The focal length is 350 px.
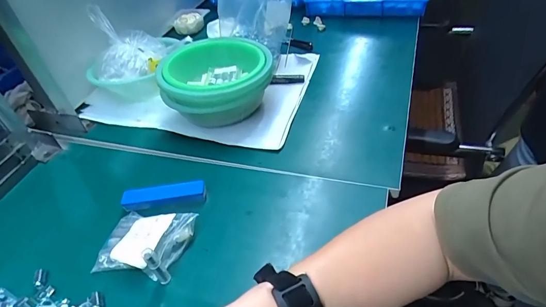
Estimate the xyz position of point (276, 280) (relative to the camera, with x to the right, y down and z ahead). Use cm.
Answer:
(0.3, 11.3, 31.0)

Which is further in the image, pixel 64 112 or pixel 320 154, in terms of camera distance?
pixel 64 112

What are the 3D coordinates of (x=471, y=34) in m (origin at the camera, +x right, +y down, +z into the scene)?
(0.527, -0.317, 0.928)

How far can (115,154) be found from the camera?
574 mm

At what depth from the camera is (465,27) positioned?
96.0cm

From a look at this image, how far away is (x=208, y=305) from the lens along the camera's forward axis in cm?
36.9

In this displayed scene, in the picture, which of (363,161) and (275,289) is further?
(363,161)

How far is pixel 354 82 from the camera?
0.627 m

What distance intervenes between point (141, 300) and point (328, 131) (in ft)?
1.132

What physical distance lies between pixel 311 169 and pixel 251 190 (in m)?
0.090

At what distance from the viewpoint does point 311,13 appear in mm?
848

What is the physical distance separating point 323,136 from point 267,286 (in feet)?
0.950

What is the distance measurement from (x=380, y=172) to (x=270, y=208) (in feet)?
0.511

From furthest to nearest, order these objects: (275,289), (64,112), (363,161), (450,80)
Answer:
1. (450,80)
2. (64,112)
3. (363,161)
4. (275,289)

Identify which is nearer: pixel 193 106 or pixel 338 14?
pixel 193 106

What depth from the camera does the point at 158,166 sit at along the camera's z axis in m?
0.548

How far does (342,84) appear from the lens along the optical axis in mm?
644

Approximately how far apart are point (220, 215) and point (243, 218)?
3.1 centimetres

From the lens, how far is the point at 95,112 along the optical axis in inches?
26.03

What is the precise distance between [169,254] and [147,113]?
0.315 metres

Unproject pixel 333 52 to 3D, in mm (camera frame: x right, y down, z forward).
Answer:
(127, -211, 731)

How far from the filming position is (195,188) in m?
0.469

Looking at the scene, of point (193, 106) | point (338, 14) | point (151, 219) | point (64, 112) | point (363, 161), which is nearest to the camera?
point (151, 219)
